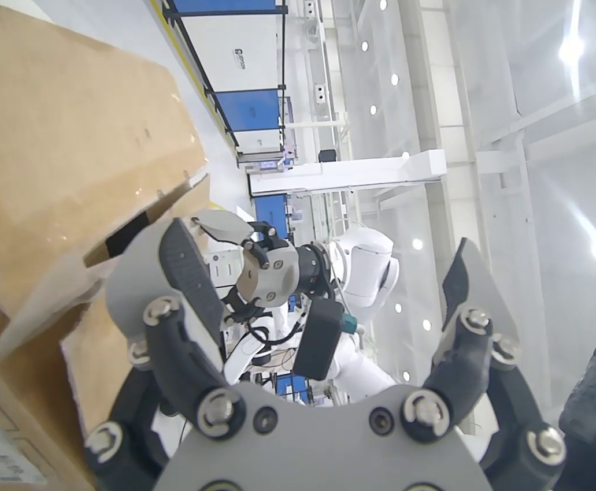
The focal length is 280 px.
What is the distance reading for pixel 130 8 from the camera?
1797 mm

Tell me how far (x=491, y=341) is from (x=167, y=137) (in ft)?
1.004

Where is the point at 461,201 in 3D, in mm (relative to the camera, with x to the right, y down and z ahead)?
(3169, -853, 5045)

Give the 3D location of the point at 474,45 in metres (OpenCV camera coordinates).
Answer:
(3.168, -3.625, 4.322)

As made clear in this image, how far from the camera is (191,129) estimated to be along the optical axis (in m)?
0.350

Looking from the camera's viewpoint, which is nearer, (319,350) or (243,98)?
(319,350)

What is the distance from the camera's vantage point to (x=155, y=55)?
7.180 ft

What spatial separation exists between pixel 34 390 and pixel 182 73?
3463 mm

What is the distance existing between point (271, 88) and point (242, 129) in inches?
53.30

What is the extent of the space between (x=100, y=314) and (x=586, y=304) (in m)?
5.478

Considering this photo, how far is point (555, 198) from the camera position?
3.684 m

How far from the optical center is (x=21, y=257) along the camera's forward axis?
11.8cm

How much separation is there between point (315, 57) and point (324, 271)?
7416 millimetres

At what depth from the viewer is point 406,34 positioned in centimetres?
518.4

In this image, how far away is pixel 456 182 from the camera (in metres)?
4.997

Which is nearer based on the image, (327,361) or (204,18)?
(327,361)

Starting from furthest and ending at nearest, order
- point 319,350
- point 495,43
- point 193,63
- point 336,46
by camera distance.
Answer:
point 336,46, point 495,43, point 193,63, point 319,350

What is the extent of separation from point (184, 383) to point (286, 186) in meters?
6.205

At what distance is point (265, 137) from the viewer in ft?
16.553

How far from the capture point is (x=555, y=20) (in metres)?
3.006

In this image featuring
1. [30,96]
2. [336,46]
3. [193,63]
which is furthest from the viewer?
[336,46]

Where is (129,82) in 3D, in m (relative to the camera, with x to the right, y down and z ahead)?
(-0.137, -0.132, 0.220)

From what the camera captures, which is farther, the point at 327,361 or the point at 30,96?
the point at 327,361
